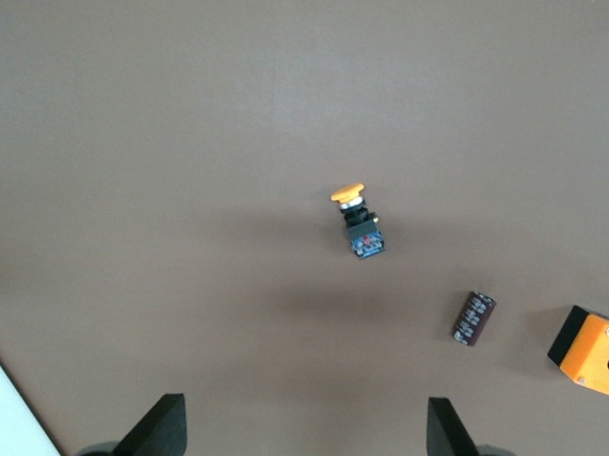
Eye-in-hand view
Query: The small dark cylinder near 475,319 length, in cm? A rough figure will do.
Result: It measures roughly 6 centimetres.
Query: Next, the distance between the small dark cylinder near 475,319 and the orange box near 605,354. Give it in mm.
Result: ~146 millimetres
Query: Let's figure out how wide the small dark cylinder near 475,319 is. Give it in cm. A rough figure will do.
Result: I'd say 3 centimetres.
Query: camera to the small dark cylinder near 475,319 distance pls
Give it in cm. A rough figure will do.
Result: Looks like 49 centimetres.
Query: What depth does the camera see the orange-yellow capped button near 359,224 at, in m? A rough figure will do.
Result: Maybe 0.46 metres.
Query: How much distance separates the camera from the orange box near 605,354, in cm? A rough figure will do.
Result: 46 centimetres from the camera.
